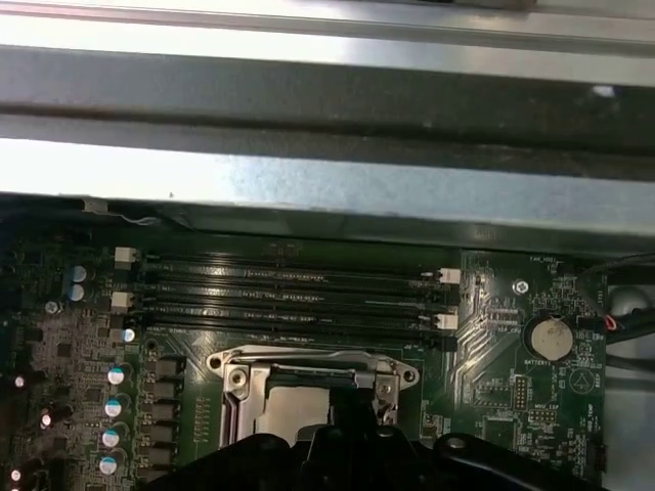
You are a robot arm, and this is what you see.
Straight-line distance, pixel (579, 263) to the cover seen at (241, 373): 0.17 m.
Straight-line distance, pixel (629, 144) to pixel (491, 342): 0.16 m.
Straight-line distance, pixel (211, 292) to pixel (561, 364): 0.17 m.
Straight-line distance, pixel (210, 404) to pixel (68, 464): 0.07 m.
The cover seen at (241, 373) is at a depth of 0.19 m.
The camera is separated from pixel (211, 292) by 0.20 m.
Pixel (68, 464) sits 0.19 m from the camera.
Ranking pixel (629, 144) and pixel (561, 364) by depth, the farther comes out as pixel (561, 364).
